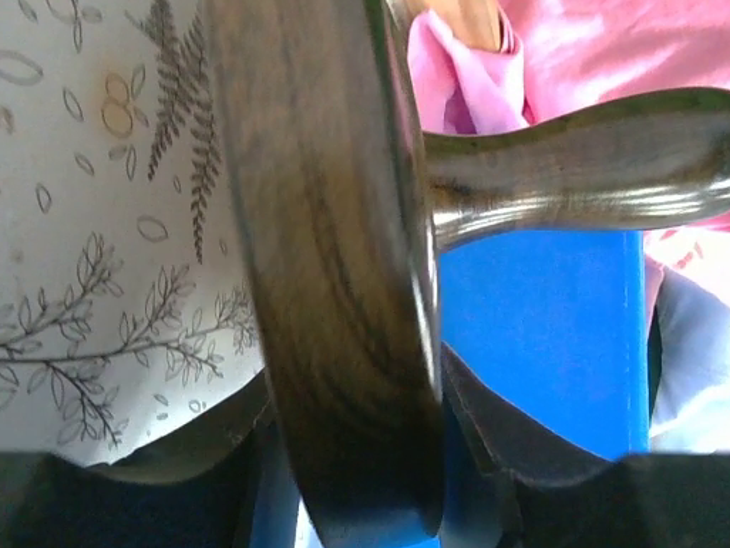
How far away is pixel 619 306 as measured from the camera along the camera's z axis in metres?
0.244

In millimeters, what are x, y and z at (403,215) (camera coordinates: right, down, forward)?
(5, -8, 73)

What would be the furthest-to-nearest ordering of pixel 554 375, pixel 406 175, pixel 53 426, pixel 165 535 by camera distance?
pixel 554 375, pixel 53 426, pixel 406 175, pixel 165 535

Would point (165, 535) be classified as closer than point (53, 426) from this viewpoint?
Yes

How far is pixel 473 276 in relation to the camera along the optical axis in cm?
27.2

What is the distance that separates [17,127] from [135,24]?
0.044 meters

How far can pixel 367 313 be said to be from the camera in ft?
0.251

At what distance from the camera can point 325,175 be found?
7.1 cm

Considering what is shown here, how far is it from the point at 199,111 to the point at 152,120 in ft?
0.065

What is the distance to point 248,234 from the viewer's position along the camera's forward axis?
7.3 cm

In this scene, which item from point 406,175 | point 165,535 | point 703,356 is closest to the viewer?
point 165,535

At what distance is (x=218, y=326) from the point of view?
168 millimetres

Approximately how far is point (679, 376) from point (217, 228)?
267 mm

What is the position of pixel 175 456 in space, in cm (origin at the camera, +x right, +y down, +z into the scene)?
(-2.6, 2.5, 7.6)

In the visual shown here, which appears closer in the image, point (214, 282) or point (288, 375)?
point (288, 375)

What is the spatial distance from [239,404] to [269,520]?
2.0 centimetres

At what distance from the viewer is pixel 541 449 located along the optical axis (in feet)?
0.255

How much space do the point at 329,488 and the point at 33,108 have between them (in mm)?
92

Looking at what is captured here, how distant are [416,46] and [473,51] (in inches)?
1.60

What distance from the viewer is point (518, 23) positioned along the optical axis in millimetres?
400

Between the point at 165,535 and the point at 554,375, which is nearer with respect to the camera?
the point at 165,535

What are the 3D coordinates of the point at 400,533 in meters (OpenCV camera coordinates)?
(0.007, 0.048, 0.100)

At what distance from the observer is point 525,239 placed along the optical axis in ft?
0.875
